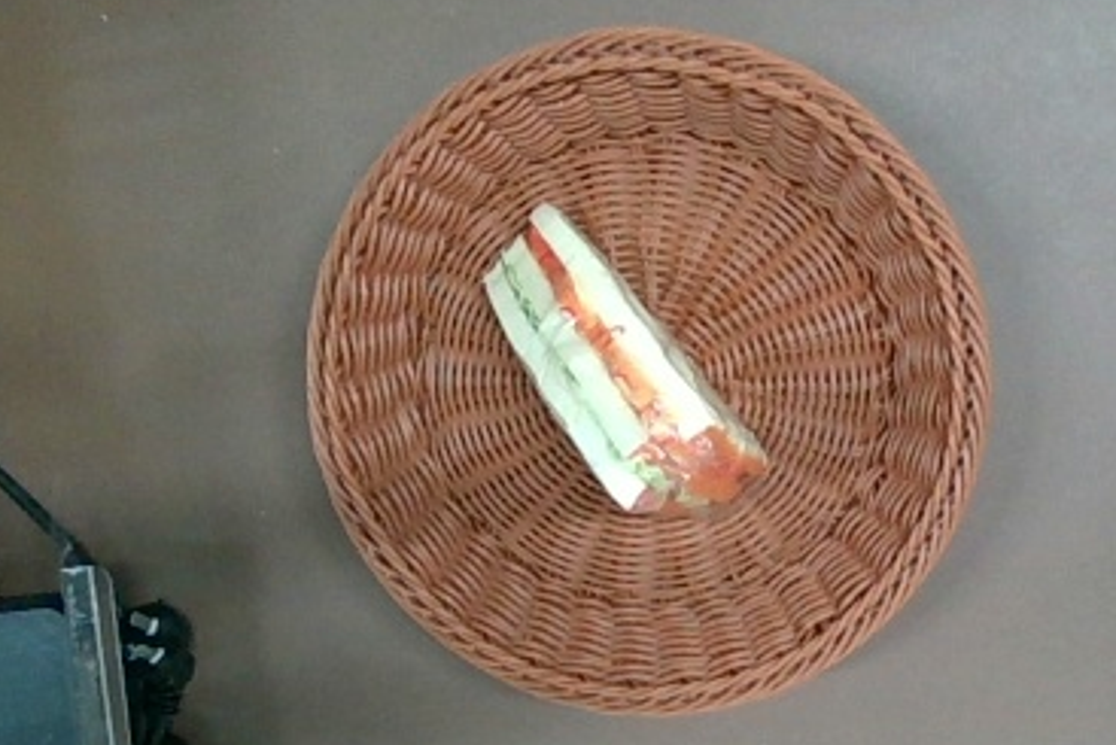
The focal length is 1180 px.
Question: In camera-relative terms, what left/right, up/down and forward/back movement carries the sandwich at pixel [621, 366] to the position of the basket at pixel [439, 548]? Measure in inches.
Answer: left: 3.6; down: 2.9; forward: 3.6

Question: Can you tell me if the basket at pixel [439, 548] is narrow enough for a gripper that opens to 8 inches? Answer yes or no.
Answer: No.

